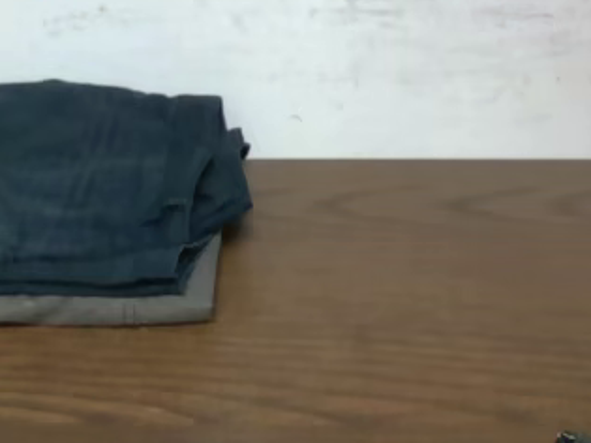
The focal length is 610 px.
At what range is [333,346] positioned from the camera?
0.372 m

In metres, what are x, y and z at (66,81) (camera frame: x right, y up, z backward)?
(-0.209, 0.127, -0.548)

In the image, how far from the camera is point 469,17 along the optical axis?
56.3cm

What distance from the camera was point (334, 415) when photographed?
322 millimetres

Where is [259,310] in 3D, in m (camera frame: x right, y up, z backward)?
(-0.024, -0.059, -0.400)

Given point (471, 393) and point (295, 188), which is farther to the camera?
point (295, 188)

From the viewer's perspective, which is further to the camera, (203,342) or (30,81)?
(30,81)

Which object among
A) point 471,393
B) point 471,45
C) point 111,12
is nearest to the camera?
point 471,393

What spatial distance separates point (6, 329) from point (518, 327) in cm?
32.6

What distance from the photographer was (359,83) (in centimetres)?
58.7

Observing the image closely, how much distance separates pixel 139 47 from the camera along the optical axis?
55.5 cm

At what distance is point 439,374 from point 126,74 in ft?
1.288

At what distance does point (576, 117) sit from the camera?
616 millimetres

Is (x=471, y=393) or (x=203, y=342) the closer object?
(x=471, y=393)

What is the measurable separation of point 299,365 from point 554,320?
17.4cm

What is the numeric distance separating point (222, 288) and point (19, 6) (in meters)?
0.325

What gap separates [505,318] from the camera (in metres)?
0.401

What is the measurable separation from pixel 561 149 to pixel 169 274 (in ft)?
1.465

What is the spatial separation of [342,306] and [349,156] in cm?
24.8

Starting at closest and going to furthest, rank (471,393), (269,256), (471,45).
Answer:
(471,393), (269,256), (471,45)

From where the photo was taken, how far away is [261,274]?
0.436 metres

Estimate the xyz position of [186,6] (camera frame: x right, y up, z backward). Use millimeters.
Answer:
(-97, 189, -541)

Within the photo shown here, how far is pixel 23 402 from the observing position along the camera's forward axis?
0.320 meters
